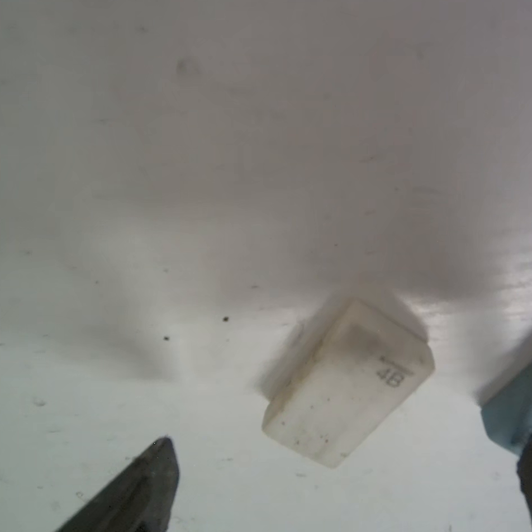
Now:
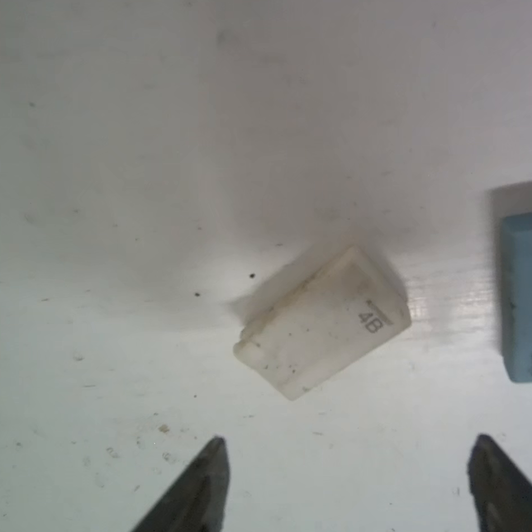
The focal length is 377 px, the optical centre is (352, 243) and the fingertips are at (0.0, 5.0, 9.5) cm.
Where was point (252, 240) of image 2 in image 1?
[234, 290]
